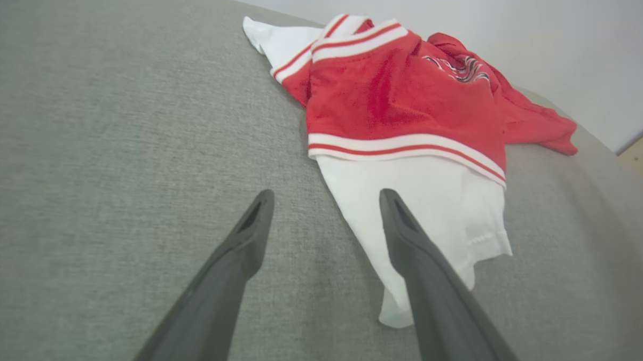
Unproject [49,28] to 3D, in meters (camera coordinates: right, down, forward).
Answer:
(-0.203, -0.115, 0.183)

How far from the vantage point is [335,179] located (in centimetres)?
16.2

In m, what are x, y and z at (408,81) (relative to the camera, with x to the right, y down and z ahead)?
(0.066, -0.075, 0.196)

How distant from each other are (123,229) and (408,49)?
213 millimetres

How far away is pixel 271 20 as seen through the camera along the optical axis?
0.322 meters

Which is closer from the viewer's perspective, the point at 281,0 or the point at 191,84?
the point at 191,84

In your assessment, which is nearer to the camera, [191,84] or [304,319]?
[304,319]

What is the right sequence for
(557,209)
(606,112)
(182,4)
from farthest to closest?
1. (606,112)
2. (182,4)
3. (557,209)

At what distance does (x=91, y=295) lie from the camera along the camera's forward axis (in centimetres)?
9.9

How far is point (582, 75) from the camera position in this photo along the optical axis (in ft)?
2.381

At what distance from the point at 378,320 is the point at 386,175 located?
0.087 metres

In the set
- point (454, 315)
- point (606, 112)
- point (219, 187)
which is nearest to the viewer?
point (454, 315)

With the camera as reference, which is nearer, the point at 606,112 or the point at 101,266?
the point at 101,266

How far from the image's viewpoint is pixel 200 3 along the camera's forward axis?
28.9cm

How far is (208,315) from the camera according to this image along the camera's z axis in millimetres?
60

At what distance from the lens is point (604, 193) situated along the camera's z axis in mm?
294

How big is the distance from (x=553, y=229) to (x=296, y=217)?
22.9 centimetres

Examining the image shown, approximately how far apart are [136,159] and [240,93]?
0.085 meters

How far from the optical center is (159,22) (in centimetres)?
22.9

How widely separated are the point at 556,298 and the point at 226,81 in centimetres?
29.1

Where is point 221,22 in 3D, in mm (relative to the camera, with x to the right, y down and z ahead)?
(-102, -163, 266)

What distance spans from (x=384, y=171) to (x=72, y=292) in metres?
0.168

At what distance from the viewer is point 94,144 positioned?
13.6cm
